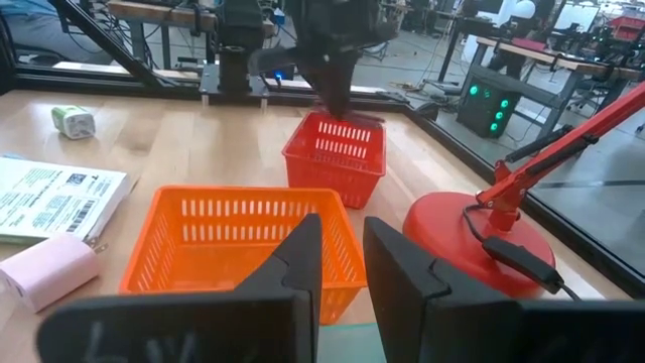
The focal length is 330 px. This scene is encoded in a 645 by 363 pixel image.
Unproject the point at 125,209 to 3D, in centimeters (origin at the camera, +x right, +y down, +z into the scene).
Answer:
(-19.3, 2.8, 32.2)

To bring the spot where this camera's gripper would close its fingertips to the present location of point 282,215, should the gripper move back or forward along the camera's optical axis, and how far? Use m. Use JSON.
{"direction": "forward", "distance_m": 0.191}

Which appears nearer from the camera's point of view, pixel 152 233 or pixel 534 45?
pixel 152 233

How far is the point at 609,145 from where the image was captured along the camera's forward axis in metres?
3.66

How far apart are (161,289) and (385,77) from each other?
3856 millimetres

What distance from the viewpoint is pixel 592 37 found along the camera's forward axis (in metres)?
2.87

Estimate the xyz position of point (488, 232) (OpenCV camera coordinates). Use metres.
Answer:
(0.173, 0.053, 0.338)

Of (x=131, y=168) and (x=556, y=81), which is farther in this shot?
(x=556, y=81)

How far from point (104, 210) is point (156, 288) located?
0.11m

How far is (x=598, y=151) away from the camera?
3436 millimetres

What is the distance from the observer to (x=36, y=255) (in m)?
0.23

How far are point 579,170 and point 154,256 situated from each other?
3599 millimetres

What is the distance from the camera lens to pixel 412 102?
73.8 centimetres

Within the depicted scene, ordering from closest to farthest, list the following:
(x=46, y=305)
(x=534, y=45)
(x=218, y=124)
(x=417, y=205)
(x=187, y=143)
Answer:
(x=46, y=305) < (x=417, y=205) < (x=187, y=143) < (x=218, y=124) < (x=534, y=45)

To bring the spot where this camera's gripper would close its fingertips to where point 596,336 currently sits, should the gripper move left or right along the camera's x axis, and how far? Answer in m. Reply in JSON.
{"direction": "right", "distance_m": 0.023}

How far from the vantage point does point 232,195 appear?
0.929 feet

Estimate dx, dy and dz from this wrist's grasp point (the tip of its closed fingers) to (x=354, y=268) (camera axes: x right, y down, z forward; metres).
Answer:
(0.014, 0.045, 0.129)

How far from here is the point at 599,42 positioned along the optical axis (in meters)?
2.82

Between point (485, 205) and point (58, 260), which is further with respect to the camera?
point (485, 205)

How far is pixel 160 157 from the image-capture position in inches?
16.36

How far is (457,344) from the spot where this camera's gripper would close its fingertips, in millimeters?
57

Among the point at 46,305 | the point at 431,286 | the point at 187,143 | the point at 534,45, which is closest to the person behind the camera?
the point at 431,286

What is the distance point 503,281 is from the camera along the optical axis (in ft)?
0.94

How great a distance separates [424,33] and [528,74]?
1379 millimetres

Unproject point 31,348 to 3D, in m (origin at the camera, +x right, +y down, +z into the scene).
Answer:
(-0.178, 0.103, 0.201)

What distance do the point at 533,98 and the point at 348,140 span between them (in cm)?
316.9

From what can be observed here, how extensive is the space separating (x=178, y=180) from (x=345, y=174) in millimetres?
192
